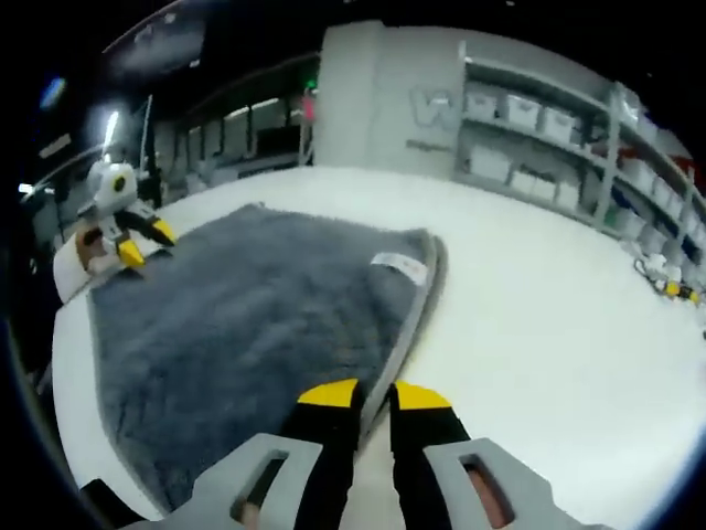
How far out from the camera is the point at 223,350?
126 mm

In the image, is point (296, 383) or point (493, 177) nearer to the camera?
point (296, 383)

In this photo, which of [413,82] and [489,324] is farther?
[413,82]

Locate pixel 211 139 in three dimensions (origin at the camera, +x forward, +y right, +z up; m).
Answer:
(3.610, -3.382, 2.920)

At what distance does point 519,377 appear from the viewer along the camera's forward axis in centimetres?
12.8

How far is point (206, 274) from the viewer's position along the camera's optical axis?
0.654 ft

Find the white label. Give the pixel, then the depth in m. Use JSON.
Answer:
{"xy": [399, 266], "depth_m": 0.211}

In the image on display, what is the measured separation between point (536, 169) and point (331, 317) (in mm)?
2812

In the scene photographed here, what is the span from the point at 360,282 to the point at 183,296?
0.552 ft

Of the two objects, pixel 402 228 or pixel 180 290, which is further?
pixel 402 228

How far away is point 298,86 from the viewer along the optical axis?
2745mm

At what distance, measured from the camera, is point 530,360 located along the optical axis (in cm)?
14.0

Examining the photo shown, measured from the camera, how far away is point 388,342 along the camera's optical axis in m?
0.144

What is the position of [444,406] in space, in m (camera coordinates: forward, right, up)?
(0.078, 0.030, -0.052)

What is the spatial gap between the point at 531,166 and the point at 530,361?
272.7cm

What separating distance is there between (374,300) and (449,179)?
265.0cm

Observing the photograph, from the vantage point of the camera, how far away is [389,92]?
2.071 m

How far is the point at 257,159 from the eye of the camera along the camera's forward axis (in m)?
2.110
